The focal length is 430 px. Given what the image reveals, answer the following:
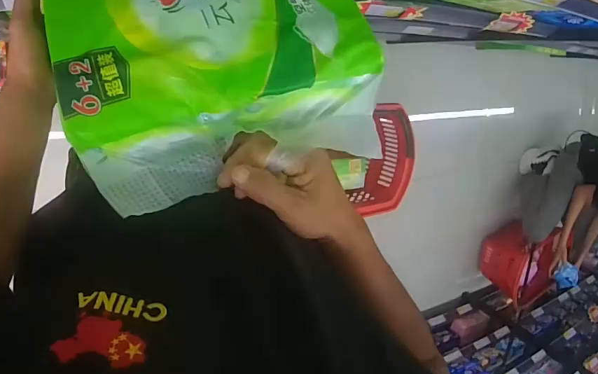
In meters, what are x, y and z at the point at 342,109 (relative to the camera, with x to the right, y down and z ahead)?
(0.042, -0.072, 0.409)

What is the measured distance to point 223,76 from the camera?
1.123 ft

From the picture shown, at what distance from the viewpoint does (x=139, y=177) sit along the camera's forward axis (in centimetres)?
36.0

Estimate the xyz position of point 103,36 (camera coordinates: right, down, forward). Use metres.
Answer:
(-0.164, -0.127, 0.324)

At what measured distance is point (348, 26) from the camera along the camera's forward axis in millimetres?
392

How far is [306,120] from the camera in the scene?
0.396 m

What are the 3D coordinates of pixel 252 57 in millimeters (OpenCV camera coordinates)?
(-37, -108, 350)

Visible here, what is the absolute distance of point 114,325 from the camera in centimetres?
22.0

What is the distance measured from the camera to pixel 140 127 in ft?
1.077

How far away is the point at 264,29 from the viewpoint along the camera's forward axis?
0.363 m

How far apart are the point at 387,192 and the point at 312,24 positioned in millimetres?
999

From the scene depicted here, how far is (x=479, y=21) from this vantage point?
1.105 meters

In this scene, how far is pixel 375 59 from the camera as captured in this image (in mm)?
397
